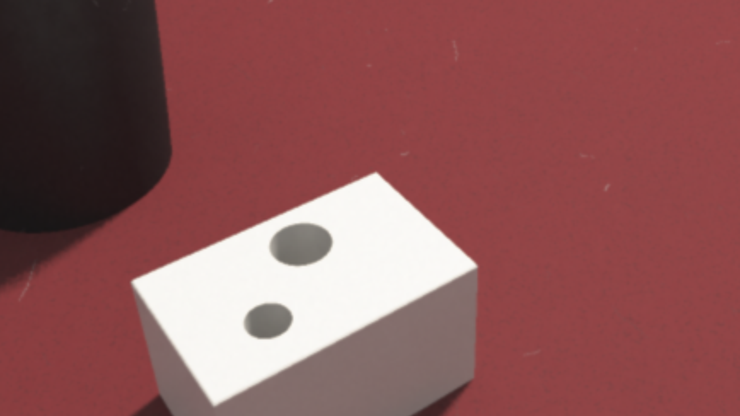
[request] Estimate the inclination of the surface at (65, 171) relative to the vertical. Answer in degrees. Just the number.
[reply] 4
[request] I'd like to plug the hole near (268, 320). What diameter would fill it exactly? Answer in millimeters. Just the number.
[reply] 13
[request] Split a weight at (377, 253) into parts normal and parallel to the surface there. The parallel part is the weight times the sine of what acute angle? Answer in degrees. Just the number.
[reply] 0
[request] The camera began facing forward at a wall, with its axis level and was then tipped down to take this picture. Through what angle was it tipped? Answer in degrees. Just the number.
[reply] 41
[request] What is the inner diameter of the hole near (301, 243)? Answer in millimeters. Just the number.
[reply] 18
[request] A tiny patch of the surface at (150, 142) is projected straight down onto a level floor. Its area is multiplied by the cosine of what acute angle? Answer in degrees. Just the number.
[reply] 86
